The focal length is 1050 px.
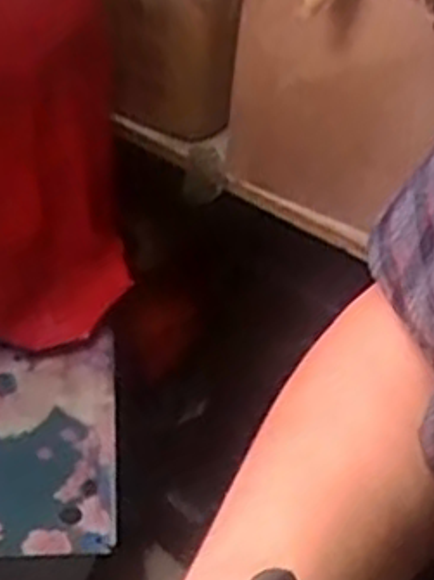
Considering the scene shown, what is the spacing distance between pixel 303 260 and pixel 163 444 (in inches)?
12.00

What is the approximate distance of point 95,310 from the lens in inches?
41.52

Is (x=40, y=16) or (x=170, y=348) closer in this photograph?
(x=40, y=16)

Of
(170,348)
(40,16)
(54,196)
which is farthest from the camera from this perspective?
(170,348)

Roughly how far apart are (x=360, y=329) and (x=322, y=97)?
0.40m

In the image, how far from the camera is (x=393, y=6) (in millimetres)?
771

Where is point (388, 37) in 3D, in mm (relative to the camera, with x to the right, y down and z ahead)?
(121, -177, 788)

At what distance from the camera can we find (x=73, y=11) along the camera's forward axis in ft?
2.83

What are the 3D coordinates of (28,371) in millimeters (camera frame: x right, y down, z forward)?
(-185, 80, 1025)

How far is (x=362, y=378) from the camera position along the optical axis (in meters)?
0.46

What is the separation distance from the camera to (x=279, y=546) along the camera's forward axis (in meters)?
0.38

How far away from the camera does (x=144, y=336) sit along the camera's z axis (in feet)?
4.39

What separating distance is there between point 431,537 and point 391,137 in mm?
462

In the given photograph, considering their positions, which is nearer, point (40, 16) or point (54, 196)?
point (40, 16)

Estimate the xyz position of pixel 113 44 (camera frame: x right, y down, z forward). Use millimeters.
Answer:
(-91, -211, 955)

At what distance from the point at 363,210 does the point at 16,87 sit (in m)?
0.29

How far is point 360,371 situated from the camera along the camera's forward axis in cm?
46.4

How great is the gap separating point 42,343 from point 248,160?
273 mm

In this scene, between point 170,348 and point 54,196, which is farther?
point 170,348

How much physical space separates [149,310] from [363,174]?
0.53 meters

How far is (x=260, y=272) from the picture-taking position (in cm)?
138.1

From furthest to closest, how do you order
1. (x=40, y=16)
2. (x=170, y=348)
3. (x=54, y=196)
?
(x=170, y=348) → (x=54, y=196) → (x=40, y=16)

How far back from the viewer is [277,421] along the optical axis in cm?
45.6
